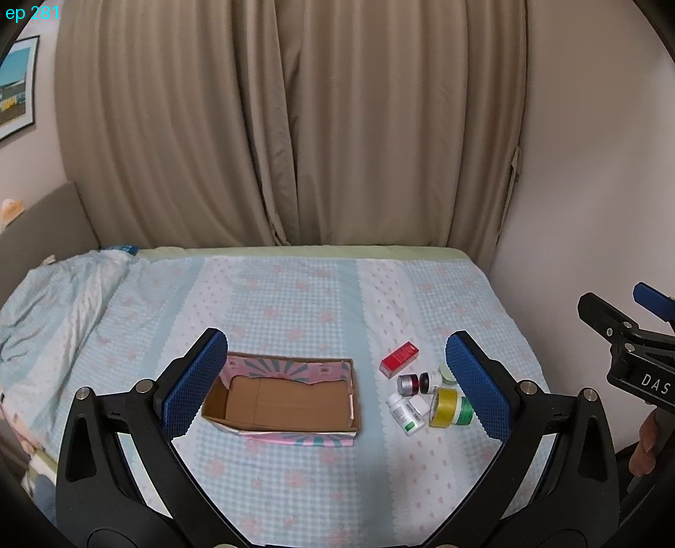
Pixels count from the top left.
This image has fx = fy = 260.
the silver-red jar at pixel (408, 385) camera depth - 58 centimeters
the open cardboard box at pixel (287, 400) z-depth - 57 centimeters
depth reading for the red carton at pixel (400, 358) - 64 centimeters
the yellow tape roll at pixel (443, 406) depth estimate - 49 centimeters
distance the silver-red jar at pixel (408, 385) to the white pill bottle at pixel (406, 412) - 7 centimeters
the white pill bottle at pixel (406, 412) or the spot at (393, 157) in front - the white pill bottle at pixel (406, 412)
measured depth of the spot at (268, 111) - 76 centimeters
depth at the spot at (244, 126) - 78 centimeters
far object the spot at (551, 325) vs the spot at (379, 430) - the spot at (551, 325)
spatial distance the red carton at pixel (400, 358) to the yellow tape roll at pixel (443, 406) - 18 centimeters
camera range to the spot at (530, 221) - 81 centimeters
